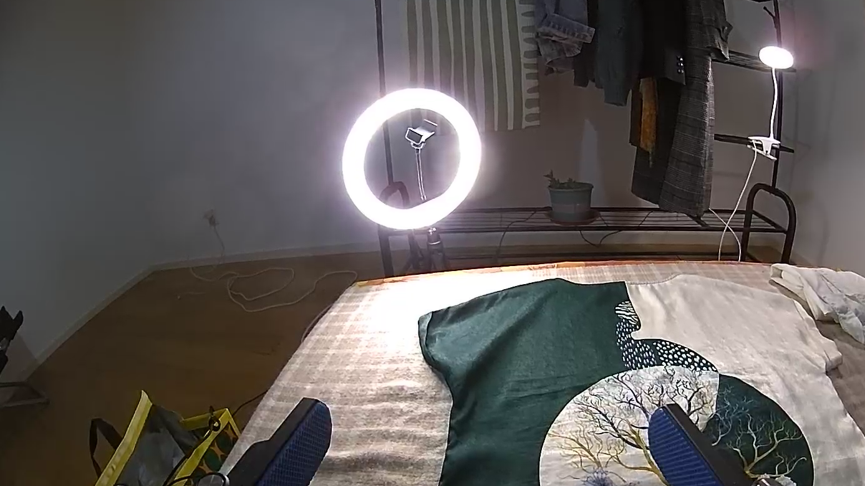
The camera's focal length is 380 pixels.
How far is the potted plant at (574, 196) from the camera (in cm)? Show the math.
True span ≈ 13.2 cm
Edge pixels: (549, 196), (591, 197)
Apparent span = √((591 − 549)² + (197 − 196)²) = 42 px
Depth = focal length × true span / apparent span = 380 × 13.2 / 42 = 119.4 cm
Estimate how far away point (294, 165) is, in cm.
140.6
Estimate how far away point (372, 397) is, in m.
0.43
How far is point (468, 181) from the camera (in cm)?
67.1
